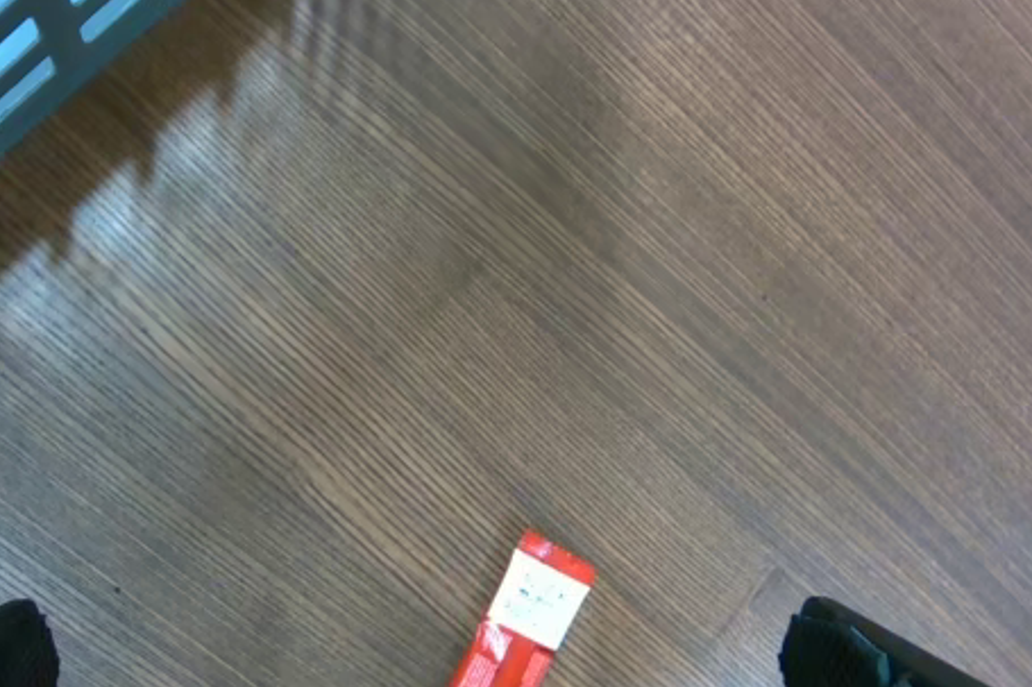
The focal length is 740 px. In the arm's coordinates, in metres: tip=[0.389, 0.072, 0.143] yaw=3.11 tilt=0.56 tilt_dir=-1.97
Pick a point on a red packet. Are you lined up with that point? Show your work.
Red packet: at (545, 586)
Spot straight below the gripper: (317, 508)
Offset right in the picture ≈ 0.078 m
Offset up in the picture ≈ -0.027 m
Picture right, in the arm's axes = (cos(yaw), sin(yaw)) = (cos(3.11), sin(3.11)) = (-1.000, 0.032)
Picture up, in the arm's axes = (-sin(yaw), cos(yaw)) = (-0.032, -1.000)
Move = offset right × picture right + offset up × picture up = 0.078 × (-1.000, 0.032) + (-0.027) × (-0.032, -1.000) = (-0.077, 0.029) m
New position = tip + move = (0.389, 0.072) + (-0.077, 0.029) = (0.312, 0.101) m
Length of the move = √((-0.077)² + 0.029²) = 0.082 m
Lined up (within 0.02 m)? 0.082 ≥ 0.02, so no
